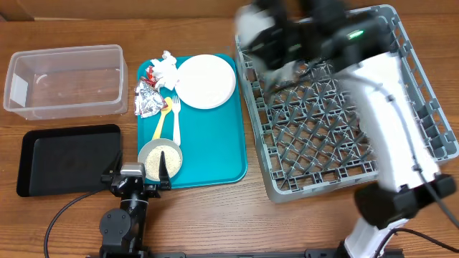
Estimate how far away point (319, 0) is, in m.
0.474
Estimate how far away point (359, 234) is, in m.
0.604
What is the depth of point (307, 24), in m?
0.540
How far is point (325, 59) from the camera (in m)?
0.454
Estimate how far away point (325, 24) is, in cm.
46.9
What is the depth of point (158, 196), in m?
0.726
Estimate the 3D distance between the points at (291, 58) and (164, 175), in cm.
35.8
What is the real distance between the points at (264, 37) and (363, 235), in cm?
39.2
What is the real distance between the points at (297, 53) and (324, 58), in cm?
9.7
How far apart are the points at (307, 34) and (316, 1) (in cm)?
5.4
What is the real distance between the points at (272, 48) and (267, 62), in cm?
3.0
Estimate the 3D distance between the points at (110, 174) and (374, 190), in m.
0.515
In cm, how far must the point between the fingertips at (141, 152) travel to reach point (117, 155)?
5.3
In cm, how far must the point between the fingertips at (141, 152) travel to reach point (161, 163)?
6.7
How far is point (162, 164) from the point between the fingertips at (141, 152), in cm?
6.9
